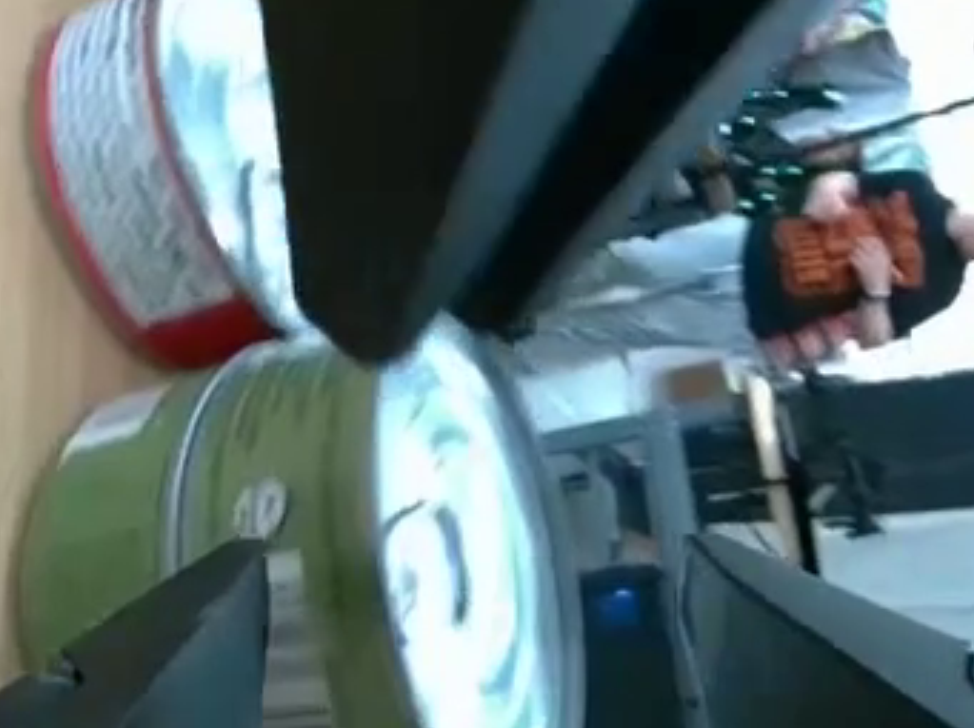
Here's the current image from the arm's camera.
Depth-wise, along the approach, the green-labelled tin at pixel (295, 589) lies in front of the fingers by 0.8 centimeters.
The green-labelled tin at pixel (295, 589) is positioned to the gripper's left.
